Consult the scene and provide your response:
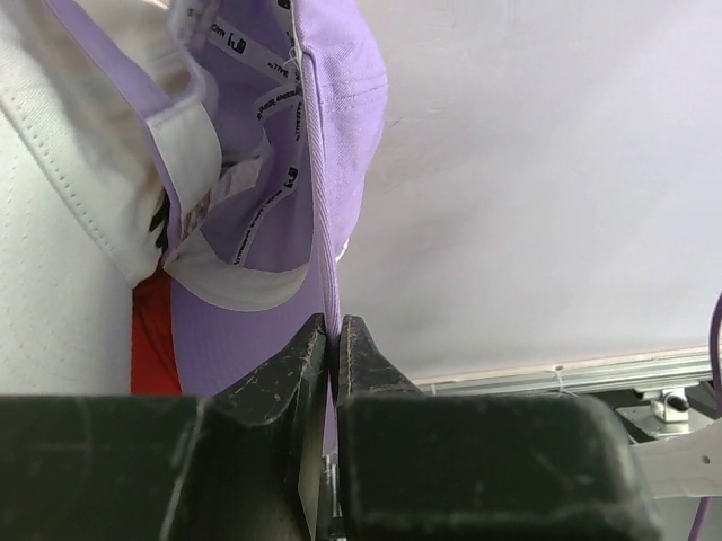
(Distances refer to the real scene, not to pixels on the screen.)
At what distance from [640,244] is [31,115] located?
656 millimetres

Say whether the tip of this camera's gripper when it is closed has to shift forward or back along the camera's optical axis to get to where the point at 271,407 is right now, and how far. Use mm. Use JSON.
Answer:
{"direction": "back", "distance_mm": 77}

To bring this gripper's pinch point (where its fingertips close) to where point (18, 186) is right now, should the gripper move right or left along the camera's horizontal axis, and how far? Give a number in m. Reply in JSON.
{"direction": "left", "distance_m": 0.104}

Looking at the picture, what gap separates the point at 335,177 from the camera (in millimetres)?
141

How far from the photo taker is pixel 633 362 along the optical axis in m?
0.726

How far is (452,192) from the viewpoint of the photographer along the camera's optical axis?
1.740ft

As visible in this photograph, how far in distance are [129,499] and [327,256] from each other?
98mm

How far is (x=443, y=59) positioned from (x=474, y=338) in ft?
1.408

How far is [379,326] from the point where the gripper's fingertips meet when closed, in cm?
53.9

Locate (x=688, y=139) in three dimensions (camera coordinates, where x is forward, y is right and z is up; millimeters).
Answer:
(486, 373, 151)

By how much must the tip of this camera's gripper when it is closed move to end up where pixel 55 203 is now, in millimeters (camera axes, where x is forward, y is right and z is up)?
(7, -101, 42)

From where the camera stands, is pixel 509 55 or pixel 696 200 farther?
pixel 696 200

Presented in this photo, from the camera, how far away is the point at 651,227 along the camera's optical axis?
22.23 inches

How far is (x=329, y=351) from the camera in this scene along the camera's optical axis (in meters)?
0.128

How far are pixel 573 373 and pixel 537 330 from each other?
0.353ft

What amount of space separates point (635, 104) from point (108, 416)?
1.859 ft

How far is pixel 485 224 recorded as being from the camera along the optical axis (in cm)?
56.3

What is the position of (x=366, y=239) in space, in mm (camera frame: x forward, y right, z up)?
(574, 17, 46)

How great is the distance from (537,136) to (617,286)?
29.0 cm

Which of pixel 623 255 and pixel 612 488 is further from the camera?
pixel 623 255

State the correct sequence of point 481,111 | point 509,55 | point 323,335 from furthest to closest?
point 481,111 → point 509,55 → point 323,335

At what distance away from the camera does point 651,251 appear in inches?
23.30

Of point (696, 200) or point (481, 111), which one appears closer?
point (481, 111)

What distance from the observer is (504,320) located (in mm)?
681

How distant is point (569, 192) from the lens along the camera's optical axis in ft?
1.743

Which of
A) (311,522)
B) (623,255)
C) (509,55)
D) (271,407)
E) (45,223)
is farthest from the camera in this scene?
(623,255)

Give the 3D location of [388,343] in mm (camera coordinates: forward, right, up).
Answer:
(711, 58, -110)
